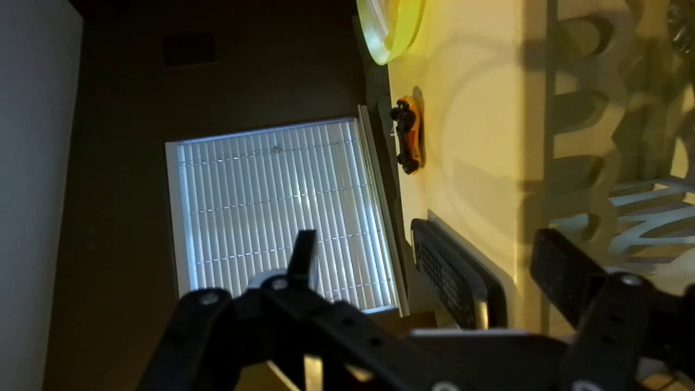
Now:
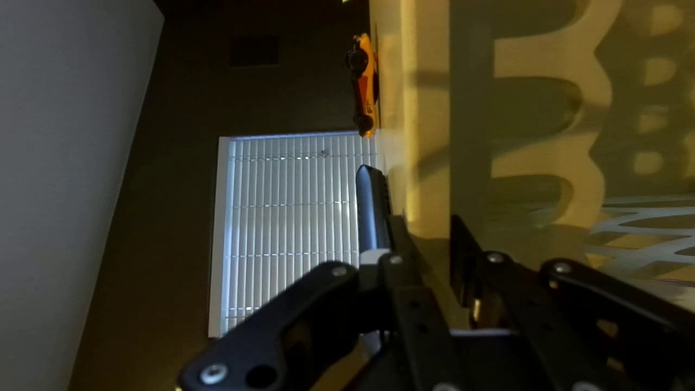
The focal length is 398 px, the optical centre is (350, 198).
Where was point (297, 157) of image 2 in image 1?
[250, 156]
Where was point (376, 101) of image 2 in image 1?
[420, 147]
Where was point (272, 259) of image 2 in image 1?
[238, 260]
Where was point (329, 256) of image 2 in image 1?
[295, 249]
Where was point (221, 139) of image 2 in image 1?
[168, 144]
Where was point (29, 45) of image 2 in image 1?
out of view
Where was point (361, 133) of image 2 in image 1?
[409, 171]
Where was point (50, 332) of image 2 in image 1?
[11, 370]
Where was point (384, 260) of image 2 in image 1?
on the gripper
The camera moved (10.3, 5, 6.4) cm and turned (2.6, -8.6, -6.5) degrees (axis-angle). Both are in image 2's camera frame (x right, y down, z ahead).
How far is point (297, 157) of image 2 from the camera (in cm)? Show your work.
In image 1: (250, 156)
Lens distortion: small
With the camera's turn undone = (250, 156) rotated by (-2.6, 8.6, 6.5) degrees = (316, 168)
Shift in x = 316 - 297 = 19 px
Pixels from centre = 316 - 350 = -34 px
Depth = (focal length · move right - pixels from centre · move ahead) / shift = (398 · 10.3 - (-34) · 6.4) / 19 = (4099.4 - (-217.6)) / 19 = 4317 / 19 = 227.2 cm
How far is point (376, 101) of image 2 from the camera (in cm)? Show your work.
In image 1: (420, 147)
Lens distortion: small
With the camera's turn undone = (420, 147) rotated by (-2.6, 8.6, 6.5) degrees = (488, 176)
Shift in x = 488 - 376 = 112 px
Pixels from centre = 488 - 350 = 138 px
Depth = (focal length · move right - pixels from centre · move ahead) / shift = (398 · 10.3 - 138 · 6.4) / 112 = (4099.4 - 883.2) / 112 = 3216.2 / 112 = 28.7 cm
